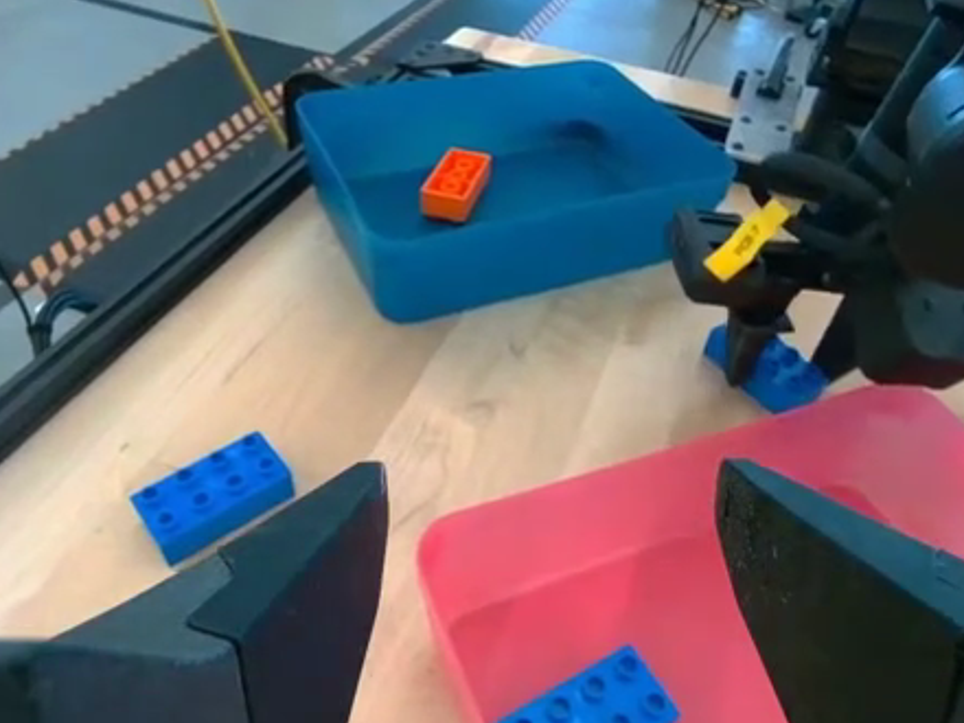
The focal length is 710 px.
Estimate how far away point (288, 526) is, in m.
0.081
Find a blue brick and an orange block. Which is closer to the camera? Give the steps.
Blue brick: at (220, 491), depth ≈ 31.7 cm
Orange block: at (452, 187), depth ≈ 49.4 cm
Comparison: 31.7 < 49.4
Answer: blue brick
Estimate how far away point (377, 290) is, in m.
0.411
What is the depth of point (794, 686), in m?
0.084
